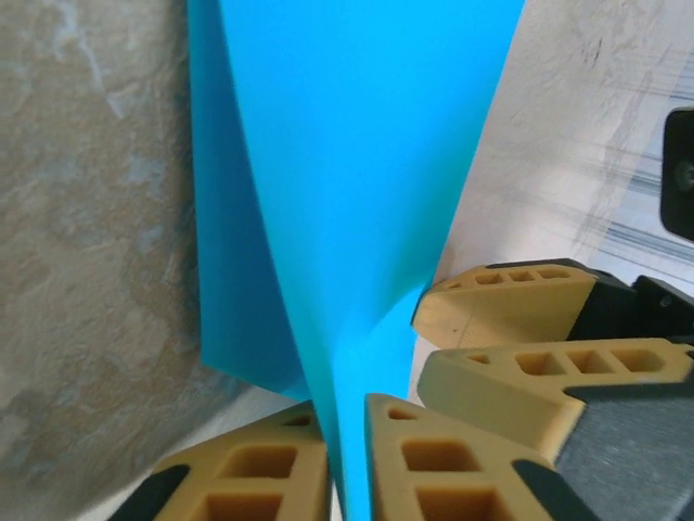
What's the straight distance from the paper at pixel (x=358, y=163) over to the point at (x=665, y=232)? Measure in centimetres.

Looks like 61.9 centimetres.

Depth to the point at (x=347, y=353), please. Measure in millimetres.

It's roughly 122 millimetres from the lens.

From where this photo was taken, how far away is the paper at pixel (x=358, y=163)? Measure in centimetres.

I'd estimate 9.2 centimetres.

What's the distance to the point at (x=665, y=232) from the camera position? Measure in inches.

21.5 inches from the camera.

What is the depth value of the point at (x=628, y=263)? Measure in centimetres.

It's roughly 58.5 centimetres from the lens.

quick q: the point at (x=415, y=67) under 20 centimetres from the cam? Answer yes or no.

yes

